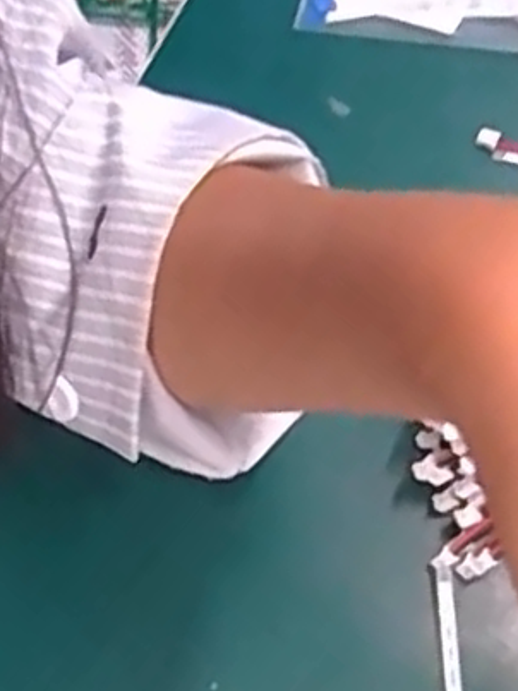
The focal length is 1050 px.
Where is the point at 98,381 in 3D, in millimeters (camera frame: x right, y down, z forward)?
(-39, 9, 256)

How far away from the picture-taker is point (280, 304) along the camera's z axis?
0.20 meters

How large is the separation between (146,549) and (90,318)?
4.03 inches

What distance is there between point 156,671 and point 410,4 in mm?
260

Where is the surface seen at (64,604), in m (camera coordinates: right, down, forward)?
(-0.060, 0.079, 0.321)

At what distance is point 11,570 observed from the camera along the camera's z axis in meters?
0.32

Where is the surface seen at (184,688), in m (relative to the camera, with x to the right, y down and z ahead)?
(-0.022, 0.103, 0.315)

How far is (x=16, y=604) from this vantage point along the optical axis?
1.048ft

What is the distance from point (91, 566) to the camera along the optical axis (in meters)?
0.32

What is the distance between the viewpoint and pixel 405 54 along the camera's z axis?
405 millimetres

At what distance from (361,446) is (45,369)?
0.12m

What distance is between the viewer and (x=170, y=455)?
1.028 ft

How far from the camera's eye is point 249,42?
42.1cm

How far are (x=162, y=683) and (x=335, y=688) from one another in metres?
0.05

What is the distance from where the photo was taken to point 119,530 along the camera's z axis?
0.33m

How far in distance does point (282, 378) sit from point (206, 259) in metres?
0.03

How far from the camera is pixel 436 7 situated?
40.3 cm

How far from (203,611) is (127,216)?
13.5 cm
